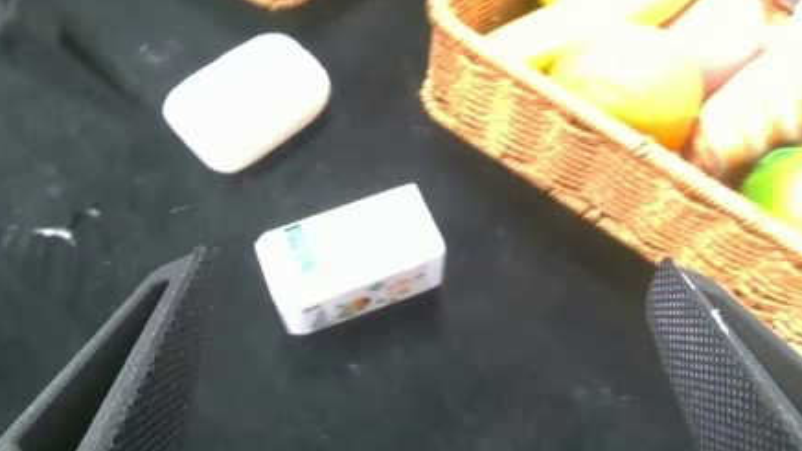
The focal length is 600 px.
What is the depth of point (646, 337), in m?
0.302
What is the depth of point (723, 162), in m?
0.291
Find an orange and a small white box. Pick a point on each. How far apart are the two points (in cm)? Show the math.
Orange: at (630, 70), depth ≈ 27.8 cm
Small white box: at (350, 260), depth ≈ 27.5 cm
Offset in the image plane ≈ 15.8 cm
Depth offset = 27.8 - 27.5 = 0.3 cm
Straight-line distance = sqrt(offset in the image plane^2 + depth offset^2) = sqrt(15.8^2 + 0.3^2) = 15.8 cm
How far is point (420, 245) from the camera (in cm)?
27.9
